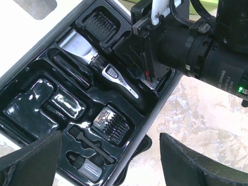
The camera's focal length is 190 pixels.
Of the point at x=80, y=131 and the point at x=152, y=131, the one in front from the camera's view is the point at x=80, y=131.
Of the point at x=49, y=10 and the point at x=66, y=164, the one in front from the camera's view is the point at x=66, y=164.
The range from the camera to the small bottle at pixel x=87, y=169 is 269 mm.
